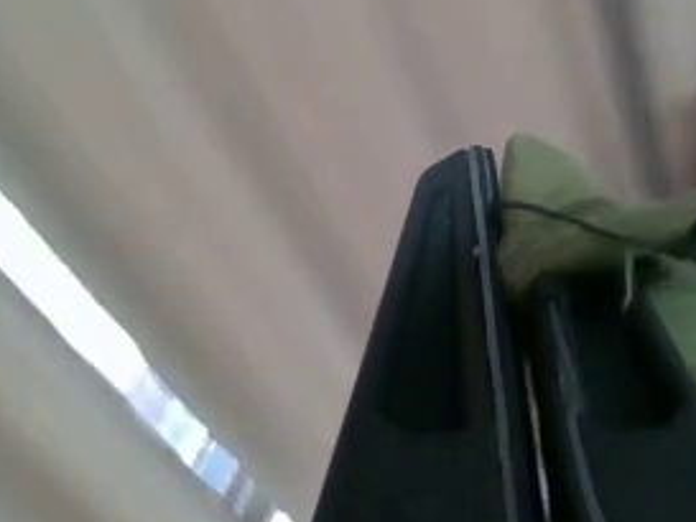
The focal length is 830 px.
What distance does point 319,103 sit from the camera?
0.890 metres

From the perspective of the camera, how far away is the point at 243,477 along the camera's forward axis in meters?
1.047

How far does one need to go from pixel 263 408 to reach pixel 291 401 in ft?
0.137

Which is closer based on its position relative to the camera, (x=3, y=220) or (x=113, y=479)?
(x=3, y=220)

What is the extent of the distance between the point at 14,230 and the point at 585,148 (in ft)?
2.225

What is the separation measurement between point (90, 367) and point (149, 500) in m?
0.216

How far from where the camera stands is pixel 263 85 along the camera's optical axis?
86.8 cm

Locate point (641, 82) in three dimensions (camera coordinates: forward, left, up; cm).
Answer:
(103.7, -37.5, 23.0)

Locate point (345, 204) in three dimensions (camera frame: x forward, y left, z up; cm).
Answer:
(97.5, 0.1, 6.7)

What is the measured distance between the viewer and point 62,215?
2.660ft

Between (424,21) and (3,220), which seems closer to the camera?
(3,220)

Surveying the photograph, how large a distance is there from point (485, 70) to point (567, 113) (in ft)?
0.429

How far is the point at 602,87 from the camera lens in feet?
3.327

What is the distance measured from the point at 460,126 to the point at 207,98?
0.309 metres

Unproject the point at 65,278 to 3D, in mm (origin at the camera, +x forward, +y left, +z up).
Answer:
(832, 266, -14)

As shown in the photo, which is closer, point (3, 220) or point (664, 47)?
point (3, 220)

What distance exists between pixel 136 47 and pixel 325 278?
34.1 centimetres

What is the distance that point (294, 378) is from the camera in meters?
1.050

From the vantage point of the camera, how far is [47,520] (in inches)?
39.34

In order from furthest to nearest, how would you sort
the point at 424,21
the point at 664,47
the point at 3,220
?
1. the point at 664,47
2. the point at 424,21
3. the point at 3,220

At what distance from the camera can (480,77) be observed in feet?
3.145

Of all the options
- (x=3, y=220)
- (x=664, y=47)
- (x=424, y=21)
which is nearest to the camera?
(x=3, y=220)

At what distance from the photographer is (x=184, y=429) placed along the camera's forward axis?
3.208 ft
